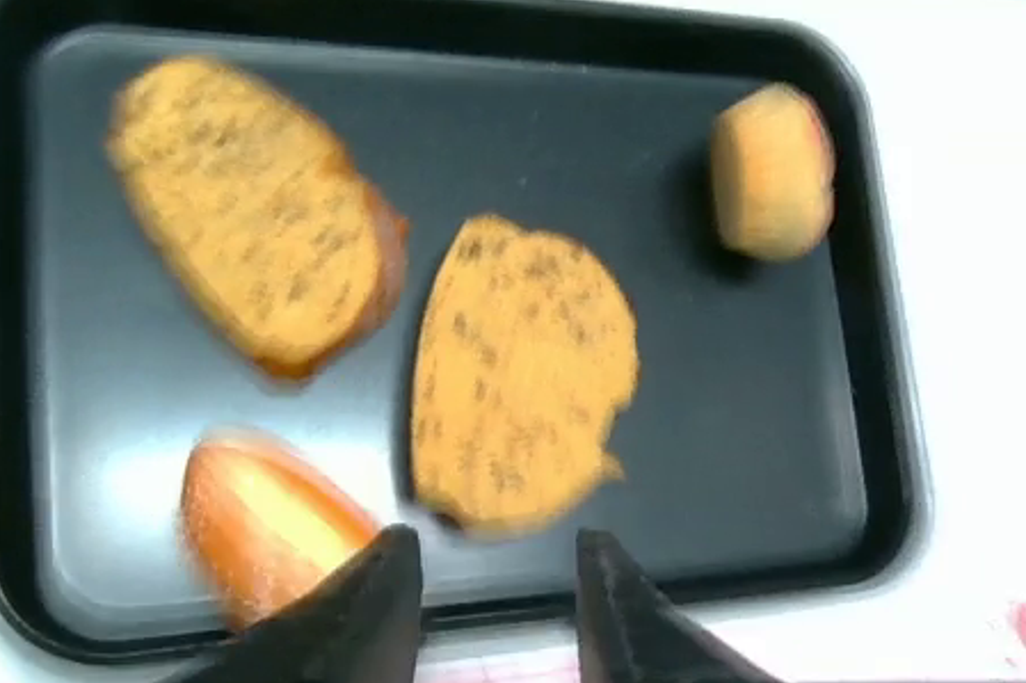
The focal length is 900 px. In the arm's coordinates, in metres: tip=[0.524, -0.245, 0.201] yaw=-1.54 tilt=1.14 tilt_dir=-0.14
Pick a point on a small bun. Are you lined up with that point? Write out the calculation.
Small bun: pixel (771, 154)
Going straight down, the gripper lands at: (347, 601)
Gap right in the image ≈ 0.141 m
Gap up in the image ≈ 0.165 m
Image right, in the arm's axes = (cos(yaw), sin(yaw)) = (cos(-1.54), sin(-1.54)) = (0.031, -1.000)
Image up, in the arm's axes = (-sin(yaw), cos(yaw)) = (1.000, 0.031)
Move = gap right × image right + gap up × image up = 0.141 × (0.031, -1.000) + 0.165 × (1.000, 0.031) = (0.169, -0.136) m
Goal = tip + move = (0.524, -0.245) + (0.169, -0.136) = (0.693, -0.381) m
Distance to move = √(0.169² + (-0.136)²) = 0.217 m
Lined up (within 0.02 m)? 0.217 ≥ 0.02, so no
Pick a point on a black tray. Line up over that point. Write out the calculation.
Black tray: pixel (542, 113)
Going straight down, the gripper lands at: (347, 601)
Gap right in the image ≈ 0.066 m
Gap up in the image ≈ 0.195 m
Image right, in the arm's axes = (cos(yaw), sin(yaw)) = (cos(-1.54), sin(-1.54)) = (0.031, -1.000)
Image up, in the arm's axes = (-sin(yaw), cos(yaw)) = (1.000, 0.031)
Move = gap right × image right + gap up × image up = 0.066 × (0.031, -1.000) + 0.195 × (1.000, 0.031) = (0.197, -0.060) m
Goal = tip + move = (0.524, -0.245) + (0.197, -0.060) = (0.721, -0.305) m
Distance to move = √(0.197² + (-0.060)²) = 0.206 m
Already lined up (within 0.02 m)? 0.206 ≥ 0.02, so no
